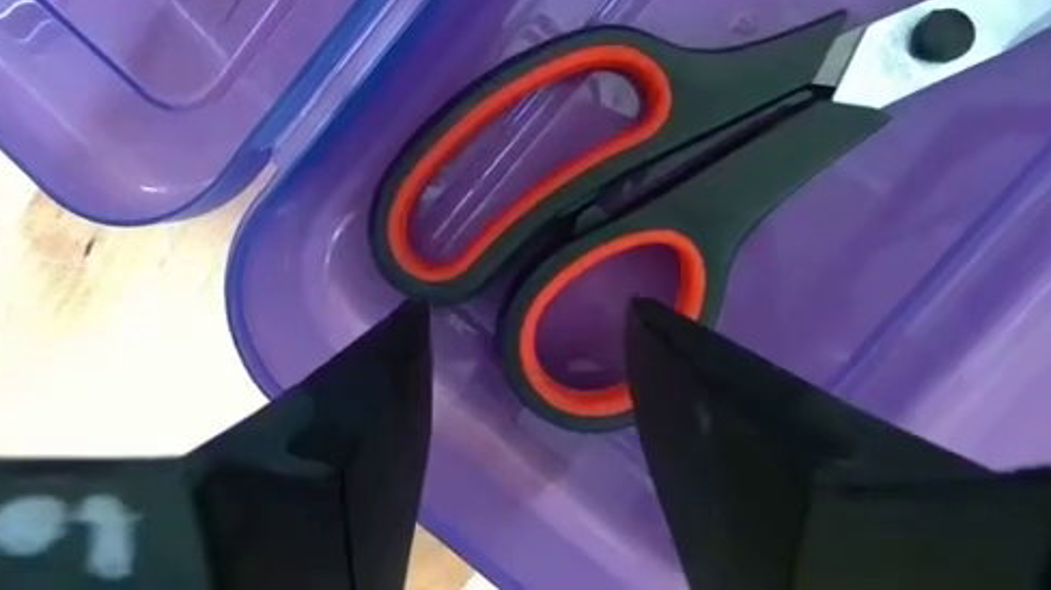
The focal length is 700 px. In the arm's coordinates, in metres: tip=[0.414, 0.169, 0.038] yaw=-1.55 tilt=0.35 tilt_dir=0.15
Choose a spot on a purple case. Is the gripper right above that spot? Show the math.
Purple case: pixel (985, 332)
Going straight down, the gripper lands at: (533, 314)
Gap right in the picture ≈ 0.088 m
Gap up in the picture ≈ -0.006 m
Picture right, in the arm's axes = (cos(yaw), sin(yaw)) = (cos(-1.55), sin(-1.55)) = (0.021, -1.000)
Picture up, in the arm's axes = (-sin(yaw), cos(yaw)) = (1.000, 0.021)
Move = gap right · picture right + gap up · picture up = 0.088 · (0.021, -1.000) + (-0.006) · (1.000, 0.021) = (-0.004, -0.088) m
Goal = tip + move = (0.414, 0.169) + (-0.004, -0.088) = (0.410, 0.081) m
Distance to move = √((-0.004)² + (-0.088)²) = 0.088 m
Lined up (within 0.02 m)? 0.088 ≥ 0.02, so no
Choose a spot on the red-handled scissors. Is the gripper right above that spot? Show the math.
Red-handled scissors: pixel (642, 214)
Going straight down, the gripper lands at: (533, 314)
Gap right in the picture ≈ 0.019 m
Gap up in the picture ≈ 0.018 m
Picture right, in the arm's axes = (cos(yaw), sin(yaw)) = (cos(-1.55), sin(-1.55)) = (0.021, -1.000)
Picture up, in the arm's axes = (-sin(yaw), cos(yaw)) = (1.000, 0.021)
Move = gap right · picture right + gap up · picture up = 0.019 · (0.021, -1.000) + 0.018 · (1.000, 0.021) = (0.018, -0.019) m
Goal = tip + move = (0.414, 0.169) + (0.018, -0.019) = (0.432, 0.150) m
Distance to move = √(0.018² + (-0.019)²) = 0.026 m
Lined up (within 0.02 m)? 0.026 ≥ 0.02, so no
